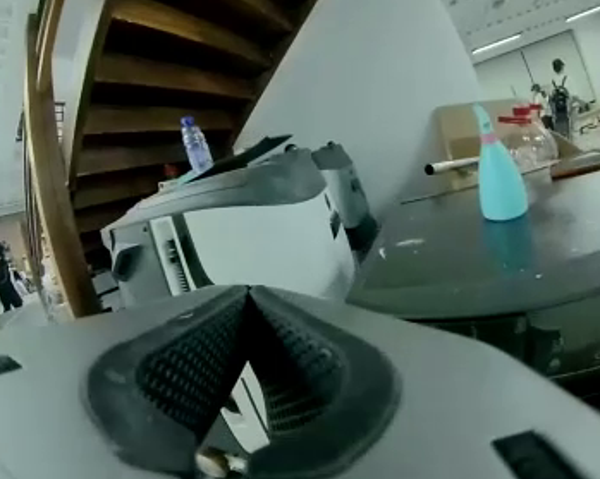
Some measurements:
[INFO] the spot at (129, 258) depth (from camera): 64.5 cm
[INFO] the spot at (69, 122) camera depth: 82.5 cm
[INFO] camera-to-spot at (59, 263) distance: 100.0 cm
